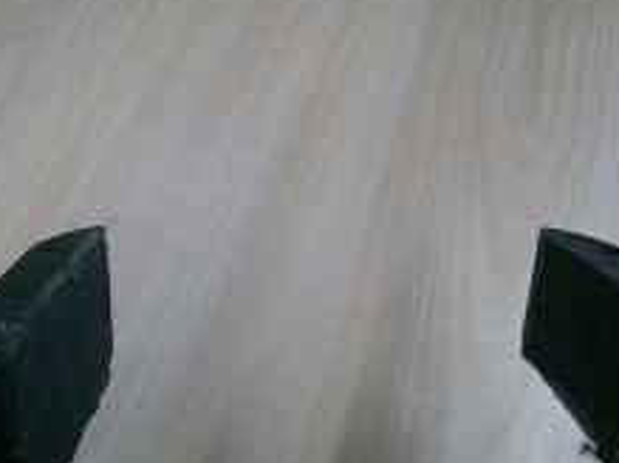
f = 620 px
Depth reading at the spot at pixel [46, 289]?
Approx. 75 millimetres.
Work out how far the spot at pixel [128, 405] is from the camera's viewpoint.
Approx. 136 millimetres.
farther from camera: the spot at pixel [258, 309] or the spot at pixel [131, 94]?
The spot at pixel [131, 94].
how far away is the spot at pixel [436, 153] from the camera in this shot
Approx. 180 millimetres.
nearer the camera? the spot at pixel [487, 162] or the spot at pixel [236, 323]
The spot at pixel [236, 323].
